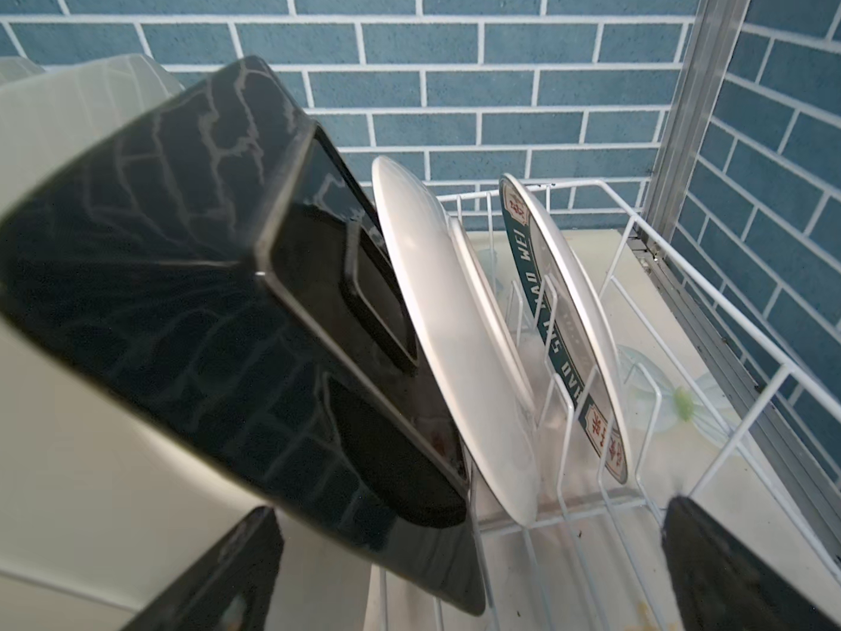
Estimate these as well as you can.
Q1. How far is the plain white round plate located at (453, 338) from where the fingertips are? A rough figure will do.
A1. about 0.07 m

